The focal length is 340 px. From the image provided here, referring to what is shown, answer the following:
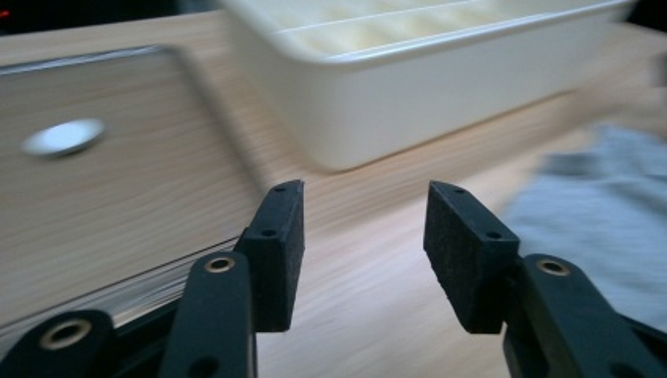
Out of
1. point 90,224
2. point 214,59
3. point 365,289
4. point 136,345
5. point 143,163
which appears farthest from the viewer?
point 214,59

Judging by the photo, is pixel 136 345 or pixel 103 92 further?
pixel 103 92

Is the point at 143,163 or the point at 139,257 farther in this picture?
the point at 143,163

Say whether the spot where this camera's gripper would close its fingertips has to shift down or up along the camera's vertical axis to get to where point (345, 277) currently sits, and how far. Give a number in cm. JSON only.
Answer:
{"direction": "down", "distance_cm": 3.4}

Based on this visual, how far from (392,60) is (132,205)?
0.16 meters

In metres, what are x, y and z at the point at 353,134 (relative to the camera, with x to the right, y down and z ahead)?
(0.011, -0.032, 0.199)

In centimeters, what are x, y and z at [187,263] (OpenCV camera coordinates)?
(-7.0, 3.6, 16.3)

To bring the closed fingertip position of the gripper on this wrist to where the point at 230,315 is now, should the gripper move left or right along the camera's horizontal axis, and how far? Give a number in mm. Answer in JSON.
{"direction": "left", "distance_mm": 27}

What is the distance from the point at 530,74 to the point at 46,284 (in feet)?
1.02

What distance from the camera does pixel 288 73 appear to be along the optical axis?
0.20 metres

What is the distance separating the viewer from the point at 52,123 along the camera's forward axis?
24.8cm

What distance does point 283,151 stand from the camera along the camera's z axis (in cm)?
23.0

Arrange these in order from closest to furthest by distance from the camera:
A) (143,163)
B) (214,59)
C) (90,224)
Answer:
(90,224) → (143,163) → (214,59)

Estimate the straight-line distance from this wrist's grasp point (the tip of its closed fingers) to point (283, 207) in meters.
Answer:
0.03

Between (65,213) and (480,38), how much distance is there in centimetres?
25.1

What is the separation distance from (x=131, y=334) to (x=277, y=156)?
0.558 ft

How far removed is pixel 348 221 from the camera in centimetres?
18.7

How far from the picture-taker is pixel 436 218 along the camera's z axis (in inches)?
3.77

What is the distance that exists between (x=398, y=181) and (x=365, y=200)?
0.090 feet

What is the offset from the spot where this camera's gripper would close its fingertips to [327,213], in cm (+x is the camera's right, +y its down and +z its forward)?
(-1.3, 0.6, 7.7)

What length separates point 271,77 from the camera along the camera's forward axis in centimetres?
23.1

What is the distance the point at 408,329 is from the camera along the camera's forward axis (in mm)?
143

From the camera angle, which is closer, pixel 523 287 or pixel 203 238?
pixel 523 287

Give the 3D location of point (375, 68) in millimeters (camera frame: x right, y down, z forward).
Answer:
(21, -61, 171)

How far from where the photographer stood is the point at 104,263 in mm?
163

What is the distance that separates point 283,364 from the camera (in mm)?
133

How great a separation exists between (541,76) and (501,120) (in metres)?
0.04
